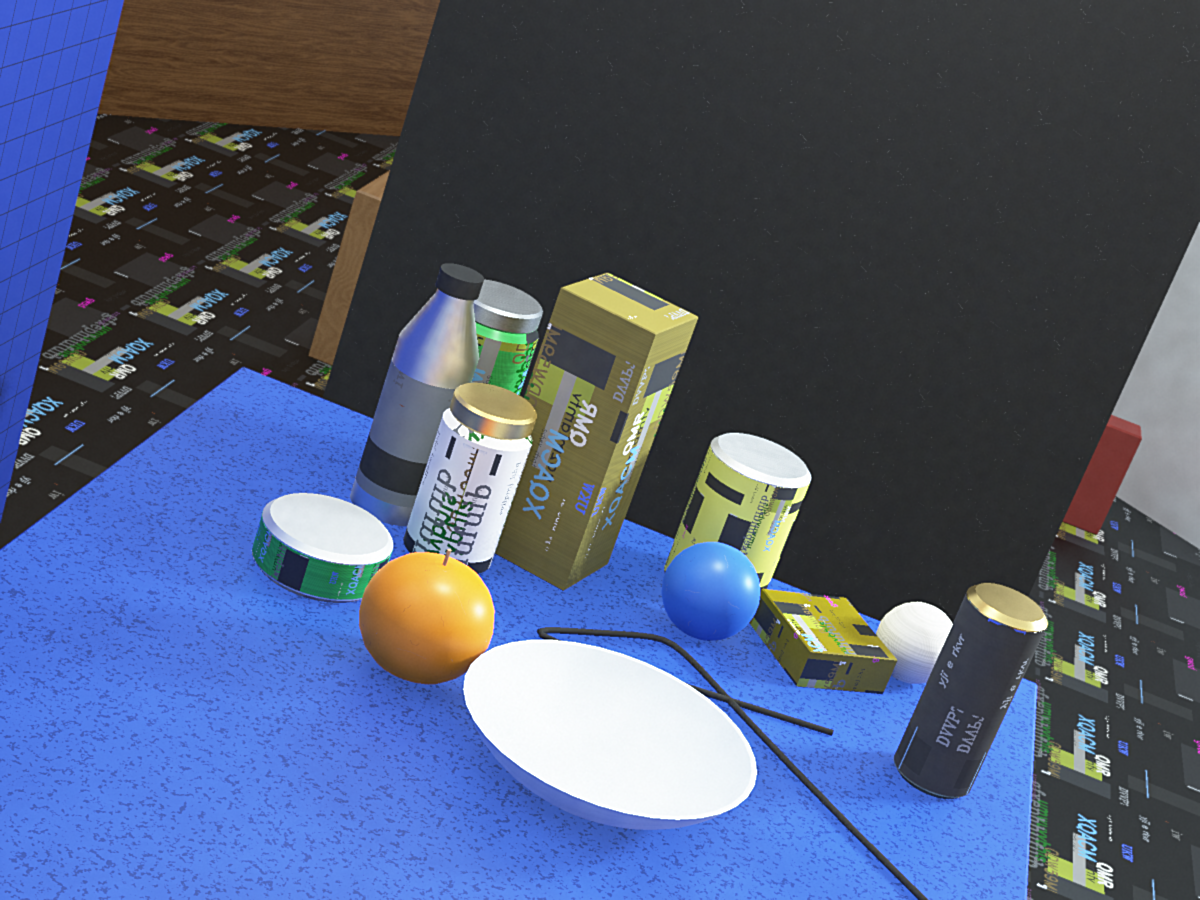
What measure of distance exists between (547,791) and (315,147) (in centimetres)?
445.4

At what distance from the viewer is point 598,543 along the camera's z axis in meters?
1.43

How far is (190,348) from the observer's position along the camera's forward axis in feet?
13.08

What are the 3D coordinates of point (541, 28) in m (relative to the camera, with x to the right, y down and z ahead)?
(-0.050, -0.359, 1.770)

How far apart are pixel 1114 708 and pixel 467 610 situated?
9.408 ft

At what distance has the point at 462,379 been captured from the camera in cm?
138.9

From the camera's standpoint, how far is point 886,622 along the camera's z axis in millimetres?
1442

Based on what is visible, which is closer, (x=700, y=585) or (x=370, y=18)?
(x=700, y=585)

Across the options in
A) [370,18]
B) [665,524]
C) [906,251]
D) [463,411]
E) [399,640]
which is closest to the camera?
[399,640]

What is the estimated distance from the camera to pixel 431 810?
1126 mm

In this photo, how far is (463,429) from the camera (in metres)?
1.34

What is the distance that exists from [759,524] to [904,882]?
306mm

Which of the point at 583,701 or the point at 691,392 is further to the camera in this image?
the point at 691,392

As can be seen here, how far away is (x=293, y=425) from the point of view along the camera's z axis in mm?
1515

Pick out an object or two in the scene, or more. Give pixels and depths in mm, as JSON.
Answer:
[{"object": "ball", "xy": [710, 591], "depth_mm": 1375}, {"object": "can", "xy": [320, 547], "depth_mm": 1281}]

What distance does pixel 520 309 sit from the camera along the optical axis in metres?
1.44

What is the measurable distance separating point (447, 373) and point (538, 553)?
5.50 inches

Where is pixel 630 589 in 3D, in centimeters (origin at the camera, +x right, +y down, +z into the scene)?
(2.1, 9.7, 144.9)
